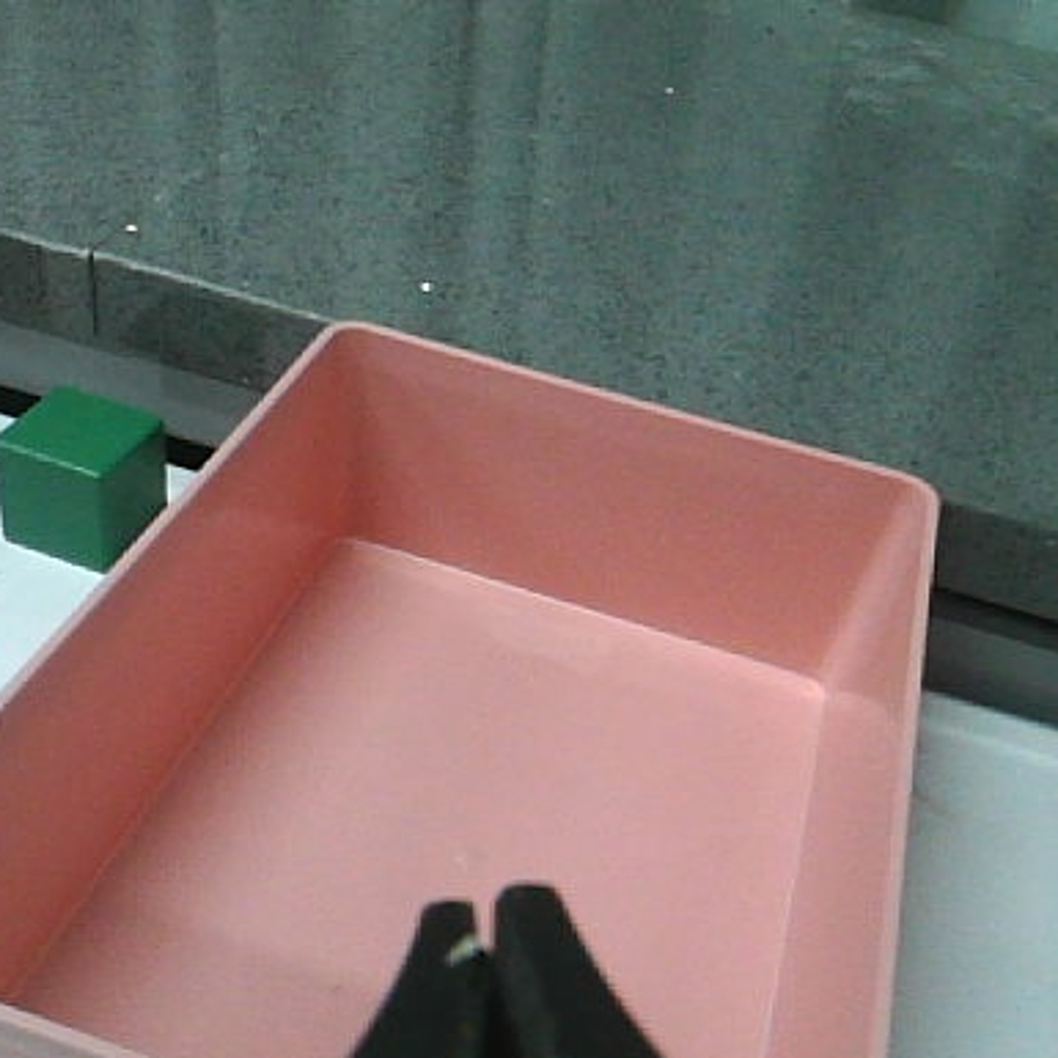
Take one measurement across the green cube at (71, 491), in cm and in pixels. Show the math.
Real span: about 6.6 cm
Edges: (51, 553), (103, 399)
Span in the image = sqrt((103 - 51)^2 + (553 - 399)^2) = 163 px
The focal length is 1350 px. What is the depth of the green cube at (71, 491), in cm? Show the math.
Distance = focal length * real span / span in the image = 1350 * 6.6 / 163 = 54.7 cm
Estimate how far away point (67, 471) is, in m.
0.524
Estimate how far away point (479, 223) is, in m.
0.631
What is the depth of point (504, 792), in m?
0.484
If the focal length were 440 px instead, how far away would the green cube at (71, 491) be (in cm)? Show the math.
Distance = focal length * real span / span in the image = 440 * 6.6 / 163 = 17.8 cm
